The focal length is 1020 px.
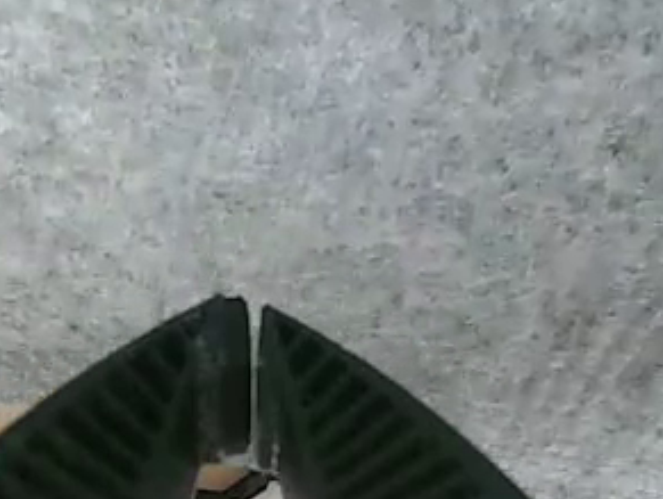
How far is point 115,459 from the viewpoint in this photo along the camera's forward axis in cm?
10.4

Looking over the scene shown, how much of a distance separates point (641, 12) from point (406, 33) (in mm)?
36

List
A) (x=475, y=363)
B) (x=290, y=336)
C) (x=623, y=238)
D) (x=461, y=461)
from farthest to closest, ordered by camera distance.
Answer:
1. (x=475, y=363)
2. (x=623, y=238)
3. (x=290, y=336)
4. (x=461, y=461)

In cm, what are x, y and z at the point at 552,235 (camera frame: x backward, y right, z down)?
(-19.2, 4.1, -0.3)

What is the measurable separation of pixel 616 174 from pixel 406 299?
49 mm

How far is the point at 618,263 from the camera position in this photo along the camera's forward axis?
0.196 m

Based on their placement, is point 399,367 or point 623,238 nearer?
point 623,238

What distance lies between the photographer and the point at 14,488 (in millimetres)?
97

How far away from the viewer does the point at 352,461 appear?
106mm

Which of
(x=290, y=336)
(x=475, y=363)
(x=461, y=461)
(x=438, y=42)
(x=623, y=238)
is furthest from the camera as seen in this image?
(x=475, y=363)

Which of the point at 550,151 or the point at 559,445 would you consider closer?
the point at 550,151

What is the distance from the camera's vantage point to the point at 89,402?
0.360ft

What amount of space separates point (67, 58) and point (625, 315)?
0.118 metres

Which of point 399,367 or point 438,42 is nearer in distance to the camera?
point 438,42

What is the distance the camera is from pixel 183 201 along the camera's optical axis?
0.192 metres

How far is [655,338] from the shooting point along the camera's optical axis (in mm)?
210

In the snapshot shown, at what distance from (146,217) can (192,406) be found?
83 mm

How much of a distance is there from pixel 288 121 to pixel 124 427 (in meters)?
0.081

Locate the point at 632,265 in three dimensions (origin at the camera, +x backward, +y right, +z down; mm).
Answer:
(-197, 57, 3)

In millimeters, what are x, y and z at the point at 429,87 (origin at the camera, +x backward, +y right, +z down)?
(-170, 16, -27)

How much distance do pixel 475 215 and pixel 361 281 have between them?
2.8 cm

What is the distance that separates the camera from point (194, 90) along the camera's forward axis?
0.572 ft

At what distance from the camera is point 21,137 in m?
0.186
